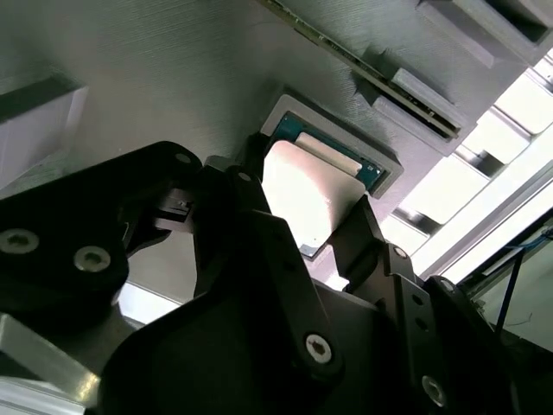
Q1. Of the spot at (236, 175) and the spot at (66, 129), which is a longer way from the camera?
A1. Of the two, the spot at (236, 175) and the spot at (66, 129), the farther is the spot at (66, 129).

Q2. Say which is more distant from the camera: the spot at (440, 220) or the spot at (426, 164).
A2. Between the spot at (440, 220) and the spot at (426, 164), the object deeper in the scene is the spot at (440, 220).

Q3. Can you estimate how far the spot at (440, 220) is from the cpu at pixel (302, 186)?
A3. Going straight from the cpu at pixel (302, 186) to the spot at (440, 220) covers 8 cm.

